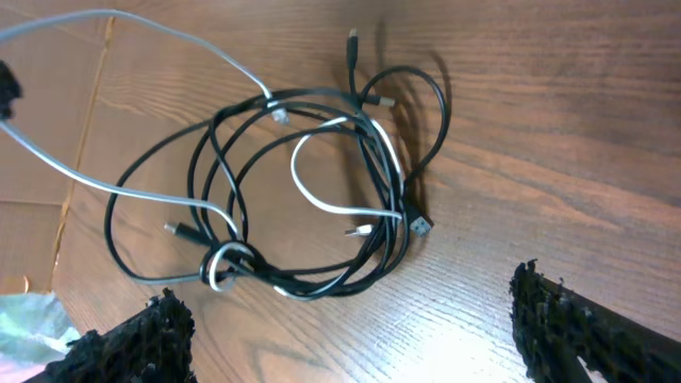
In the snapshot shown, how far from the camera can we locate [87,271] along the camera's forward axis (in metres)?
0.681

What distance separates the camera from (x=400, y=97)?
0.296 m

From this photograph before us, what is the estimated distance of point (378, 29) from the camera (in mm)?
320

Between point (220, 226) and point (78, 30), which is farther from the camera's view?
point (78, 30)

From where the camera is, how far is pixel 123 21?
0.734 meters

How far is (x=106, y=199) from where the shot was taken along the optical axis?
66.6 cm

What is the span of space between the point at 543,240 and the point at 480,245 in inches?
1.54

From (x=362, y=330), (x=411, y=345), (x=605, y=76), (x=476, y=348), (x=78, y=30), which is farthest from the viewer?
(x=78, y=30)

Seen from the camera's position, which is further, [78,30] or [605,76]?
[78,30]

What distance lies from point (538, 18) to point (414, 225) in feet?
0.556

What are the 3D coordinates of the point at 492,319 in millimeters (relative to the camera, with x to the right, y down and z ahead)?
(104, 88, 232)

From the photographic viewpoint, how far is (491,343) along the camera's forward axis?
0.230 meters

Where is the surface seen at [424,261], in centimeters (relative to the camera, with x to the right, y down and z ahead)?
(6.7, 5.5, 26.6)

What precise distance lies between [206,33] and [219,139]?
0.595 ft

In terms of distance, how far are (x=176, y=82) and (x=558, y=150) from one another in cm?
54.1

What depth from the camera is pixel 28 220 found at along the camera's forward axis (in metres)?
0.756

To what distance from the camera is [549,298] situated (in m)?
0.080
